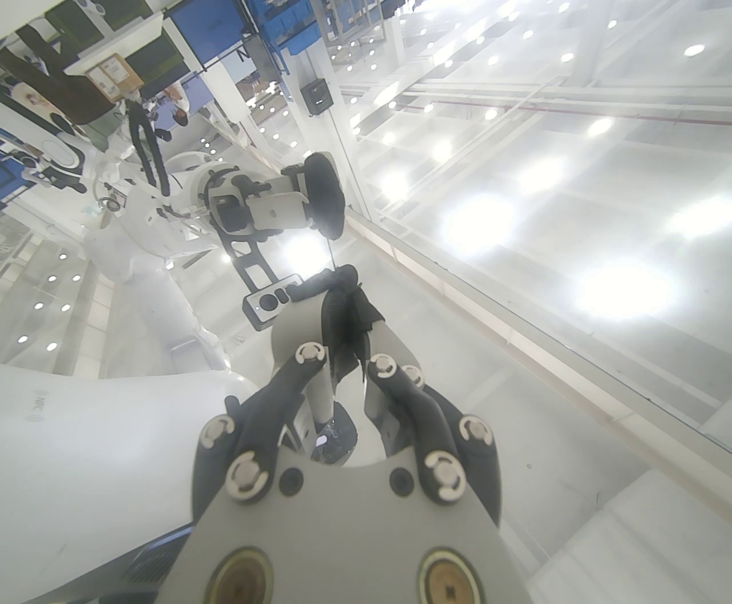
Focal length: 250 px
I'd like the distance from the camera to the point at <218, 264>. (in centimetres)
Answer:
582
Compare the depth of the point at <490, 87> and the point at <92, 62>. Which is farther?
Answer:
point at <490, 87>
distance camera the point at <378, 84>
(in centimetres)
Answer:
549
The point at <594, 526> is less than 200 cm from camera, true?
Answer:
No.
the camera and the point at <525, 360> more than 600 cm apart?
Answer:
No.
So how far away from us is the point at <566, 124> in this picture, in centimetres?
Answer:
443
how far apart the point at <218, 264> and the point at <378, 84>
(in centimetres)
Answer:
527
